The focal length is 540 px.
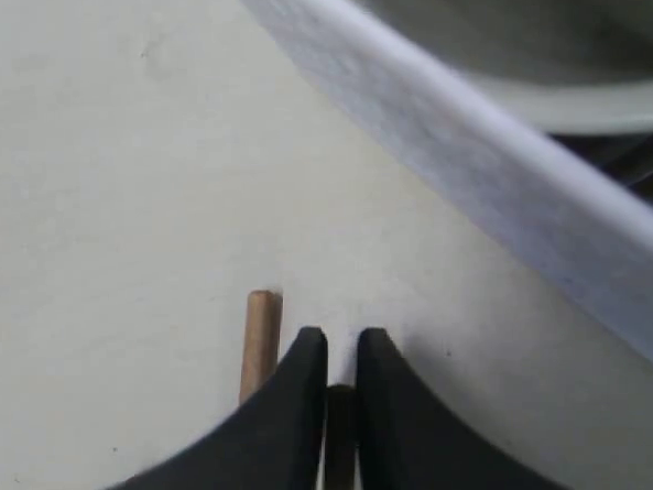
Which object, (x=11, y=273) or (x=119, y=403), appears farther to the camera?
(x=11, y=273)

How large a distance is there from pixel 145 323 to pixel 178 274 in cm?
1.7

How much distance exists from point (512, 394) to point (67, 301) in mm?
135

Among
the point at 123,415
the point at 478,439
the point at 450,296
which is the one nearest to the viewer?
the point at 478,439

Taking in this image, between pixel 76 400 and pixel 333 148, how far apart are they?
107mm

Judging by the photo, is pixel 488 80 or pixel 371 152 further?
pixel 371 152

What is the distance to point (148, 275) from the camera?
0.167 m

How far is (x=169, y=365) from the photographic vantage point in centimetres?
15.9

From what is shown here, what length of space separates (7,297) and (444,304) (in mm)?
142

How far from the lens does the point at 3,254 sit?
0.186m

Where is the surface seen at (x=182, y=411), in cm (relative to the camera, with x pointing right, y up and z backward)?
(-4.0, -4.7, -15.5)

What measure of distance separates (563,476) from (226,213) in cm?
11.1

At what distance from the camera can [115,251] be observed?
17.3cm

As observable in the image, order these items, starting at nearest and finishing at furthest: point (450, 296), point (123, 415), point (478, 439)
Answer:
point (478, 439) < point (450, 296) < point (123, 415)

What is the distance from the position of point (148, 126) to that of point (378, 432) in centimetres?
13.8

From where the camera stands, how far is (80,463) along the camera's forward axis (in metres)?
0.160

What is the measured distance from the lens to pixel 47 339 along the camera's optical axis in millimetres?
173

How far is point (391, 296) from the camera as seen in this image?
0.471 feet

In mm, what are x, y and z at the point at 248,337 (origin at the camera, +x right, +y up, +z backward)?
(-22, -25, -151)

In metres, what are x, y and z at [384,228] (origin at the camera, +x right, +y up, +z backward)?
(0.016, 0.005, -0.148)

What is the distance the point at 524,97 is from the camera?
7.5cm

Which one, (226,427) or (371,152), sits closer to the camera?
(226,427)

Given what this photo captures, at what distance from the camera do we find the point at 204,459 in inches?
2.63
